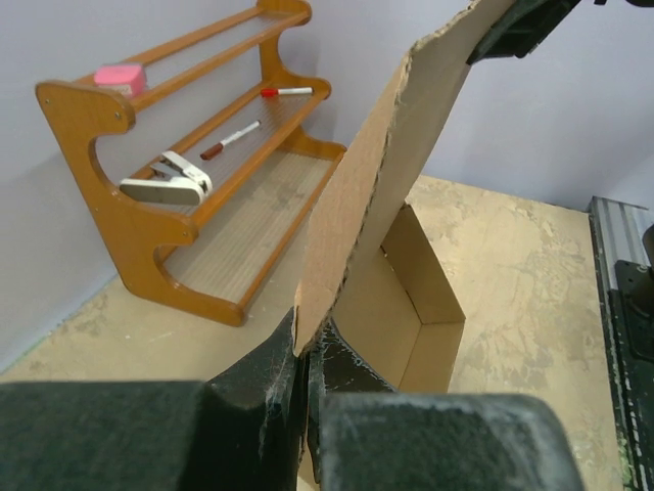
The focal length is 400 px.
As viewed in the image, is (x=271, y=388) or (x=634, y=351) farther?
(x=634, y=351)

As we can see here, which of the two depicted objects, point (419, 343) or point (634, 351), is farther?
point (634, 351)

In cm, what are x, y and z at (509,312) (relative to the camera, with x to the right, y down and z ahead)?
(26.1, 9.3, 58.2)

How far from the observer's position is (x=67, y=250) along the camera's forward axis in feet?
1.782

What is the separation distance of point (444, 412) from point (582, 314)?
665mm

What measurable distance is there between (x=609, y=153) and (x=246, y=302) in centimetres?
71.7

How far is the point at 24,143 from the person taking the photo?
458 millimetres

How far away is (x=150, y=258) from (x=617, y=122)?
31.88 inches

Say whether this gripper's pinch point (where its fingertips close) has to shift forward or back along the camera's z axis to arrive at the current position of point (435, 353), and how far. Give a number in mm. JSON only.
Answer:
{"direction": "forward", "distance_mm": 312}

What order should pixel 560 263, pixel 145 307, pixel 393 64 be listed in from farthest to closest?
pixel 393 64
pixel 560 263
pixel 145 307

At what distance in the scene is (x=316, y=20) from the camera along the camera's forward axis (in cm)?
79.4

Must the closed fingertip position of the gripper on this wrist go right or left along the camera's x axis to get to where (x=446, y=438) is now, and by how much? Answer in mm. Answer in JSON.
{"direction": "right", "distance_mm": 17}

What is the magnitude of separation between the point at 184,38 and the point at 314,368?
2.004 feet

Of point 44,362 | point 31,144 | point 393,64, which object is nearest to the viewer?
point 31,144

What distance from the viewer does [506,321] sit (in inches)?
22.46

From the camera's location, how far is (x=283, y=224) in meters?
0.720

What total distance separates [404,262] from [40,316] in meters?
0.486

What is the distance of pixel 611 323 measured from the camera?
56.7 cm

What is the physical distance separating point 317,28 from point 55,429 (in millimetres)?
899

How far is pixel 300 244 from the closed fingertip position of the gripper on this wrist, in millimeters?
536

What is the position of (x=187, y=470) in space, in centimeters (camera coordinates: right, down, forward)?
(-1.1, 1.7, 3.0)

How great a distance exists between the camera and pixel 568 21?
2.123 feet

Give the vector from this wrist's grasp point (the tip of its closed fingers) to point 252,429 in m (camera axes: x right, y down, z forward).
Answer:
(-0.001, -0.005, -0.104)

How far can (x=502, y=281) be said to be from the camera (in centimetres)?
62.9

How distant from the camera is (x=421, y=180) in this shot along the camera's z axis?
2.771ft

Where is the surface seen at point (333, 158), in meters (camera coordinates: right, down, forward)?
(0.003, -0.201, 0.880)

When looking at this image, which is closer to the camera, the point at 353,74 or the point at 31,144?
the point at 31,144
